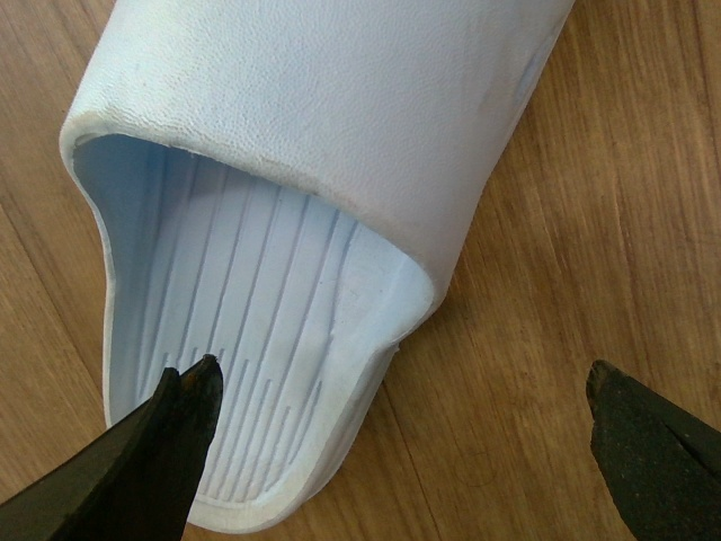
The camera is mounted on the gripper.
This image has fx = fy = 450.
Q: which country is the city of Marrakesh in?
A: Morocco
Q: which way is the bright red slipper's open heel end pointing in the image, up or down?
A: The slipper is actually pale bluish-white, not red, and its open heel end points down.
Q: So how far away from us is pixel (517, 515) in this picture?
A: 6.1 in
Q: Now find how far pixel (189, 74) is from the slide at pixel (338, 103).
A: 1.0 in
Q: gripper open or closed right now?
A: The gripper is open, with its two dark fingers spread well apart.
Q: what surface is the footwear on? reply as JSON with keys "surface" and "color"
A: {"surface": "wood-look floor", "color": "brown"}
